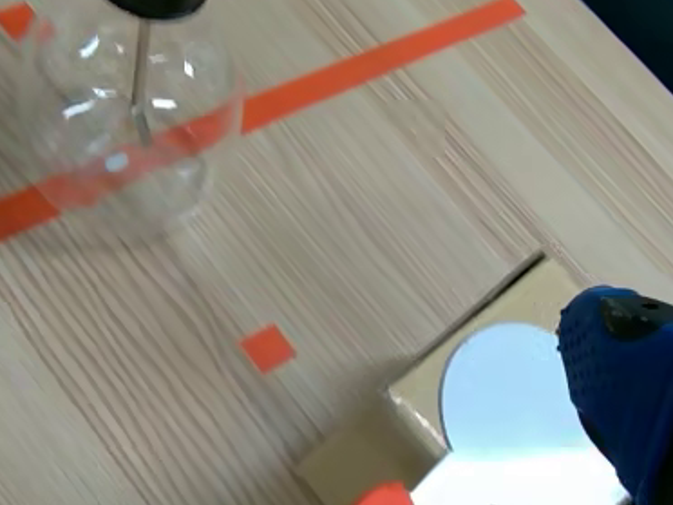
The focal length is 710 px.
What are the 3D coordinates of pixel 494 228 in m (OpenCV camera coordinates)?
(0.091, -0.013, 0.406)

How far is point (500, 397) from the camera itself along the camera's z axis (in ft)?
0.745

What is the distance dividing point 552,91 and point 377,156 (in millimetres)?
158

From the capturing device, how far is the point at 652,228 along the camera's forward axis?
448 mm

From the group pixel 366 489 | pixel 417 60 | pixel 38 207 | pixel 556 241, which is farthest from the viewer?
pixel 417 60

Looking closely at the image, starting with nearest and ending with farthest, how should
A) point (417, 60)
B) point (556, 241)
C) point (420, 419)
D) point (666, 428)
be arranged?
point (666, 428)
point (420, 419)
point (556, 241)
point (417, 60)

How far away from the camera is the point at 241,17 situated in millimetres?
432

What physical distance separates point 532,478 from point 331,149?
0.233m

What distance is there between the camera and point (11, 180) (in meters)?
0.330

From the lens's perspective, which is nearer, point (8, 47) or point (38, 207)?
point (38, 207)

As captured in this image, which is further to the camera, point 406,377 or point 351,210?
point 351,210

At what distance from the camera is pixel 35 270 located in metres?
0.312

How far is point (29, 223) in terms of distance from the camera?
32.2 centimetres

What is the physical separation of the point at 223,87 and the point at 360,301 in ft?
0.412

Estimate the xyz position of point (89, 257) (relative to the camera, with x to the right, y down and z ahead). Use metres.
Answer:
(-0.112, 0.003, 0.323)

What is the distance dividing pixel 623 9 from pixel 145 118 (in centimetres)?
44.1

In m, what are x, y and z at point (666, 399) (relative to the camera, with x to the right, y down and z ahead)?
(0.041, 0.018, 0.086)

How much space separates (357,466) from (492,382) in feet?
0.193

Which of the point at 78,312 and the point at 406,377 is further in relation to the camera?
the point at 78,312

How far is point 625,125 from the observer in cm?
49.4

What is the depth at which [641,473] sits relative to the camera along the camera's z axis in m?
0.092

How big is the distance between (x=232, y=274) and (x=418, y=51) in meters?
0.214

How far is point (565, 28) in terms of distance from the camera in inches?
20.91
